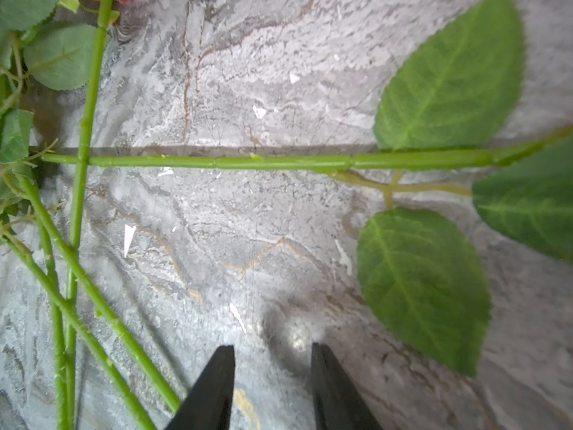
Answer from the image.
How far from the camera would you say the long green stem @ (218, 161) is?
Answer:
107 millimetres
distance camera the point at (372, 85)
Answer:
95 millimetres
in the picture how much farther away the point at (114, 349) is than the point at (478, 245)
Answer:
70 millimetres
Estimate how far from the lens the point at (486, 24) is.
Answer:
79 millimetres
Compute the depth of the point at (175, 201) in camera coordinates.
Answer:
133 millimetres
